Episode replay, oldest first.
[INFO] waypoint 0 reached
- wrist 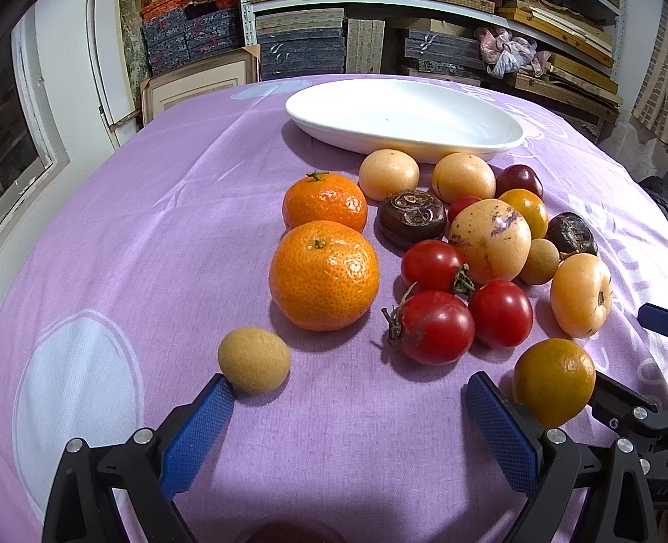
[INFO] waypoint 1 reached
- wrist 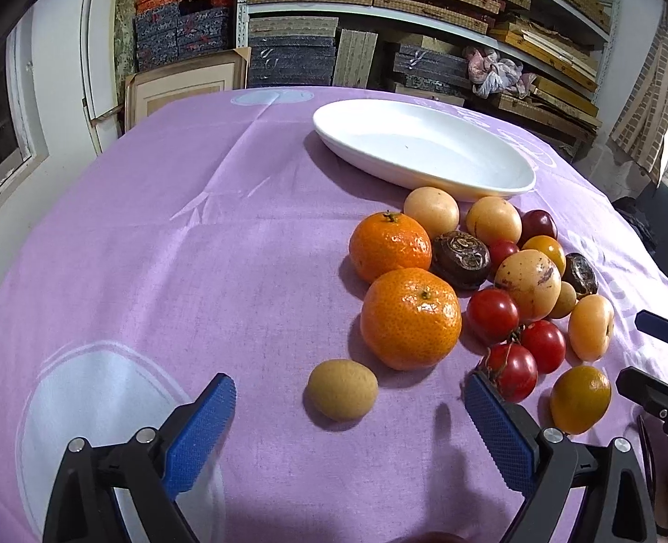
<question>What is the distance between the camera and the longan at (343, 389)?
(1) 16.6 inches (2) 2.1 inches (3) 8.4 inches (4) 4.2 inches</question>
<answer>(4)</answer>
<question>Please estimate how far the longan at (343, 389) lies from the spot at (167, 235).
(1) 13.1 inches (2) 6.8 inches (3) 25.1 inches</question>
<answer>(2)</answer>
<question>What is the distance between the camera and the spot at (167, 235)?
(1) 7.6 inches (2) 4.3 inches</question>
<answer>(1)</answer>
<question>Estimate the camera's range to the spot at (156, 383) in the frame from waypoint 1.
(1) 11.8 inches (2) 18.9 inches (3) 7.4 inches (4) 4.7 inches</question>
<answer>(4)</answer>
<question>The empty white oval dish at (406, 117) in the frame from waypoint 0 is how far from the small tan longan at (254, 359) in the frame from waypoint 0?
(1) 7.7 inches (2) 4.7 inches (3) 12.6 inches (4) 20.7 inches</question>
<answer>(3)</answer>
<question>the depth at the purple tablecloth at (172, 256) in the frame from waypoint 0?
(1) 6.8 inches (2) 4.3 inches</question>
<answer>(1)</answer>
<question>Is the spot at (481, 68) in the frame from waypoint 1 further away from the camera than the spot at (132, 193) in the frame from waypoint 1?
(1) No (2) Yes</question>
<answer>(2)</answer>
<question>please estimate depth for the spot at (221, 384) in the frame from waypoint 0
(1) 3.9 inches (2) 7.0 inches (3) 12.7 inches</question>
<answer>(1)</answer>
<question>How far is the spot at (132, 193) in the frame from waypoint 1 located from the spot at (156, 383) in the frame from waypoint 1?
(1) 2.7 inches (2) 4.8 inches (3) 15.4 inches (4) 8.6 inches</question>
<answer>(4)</answer>
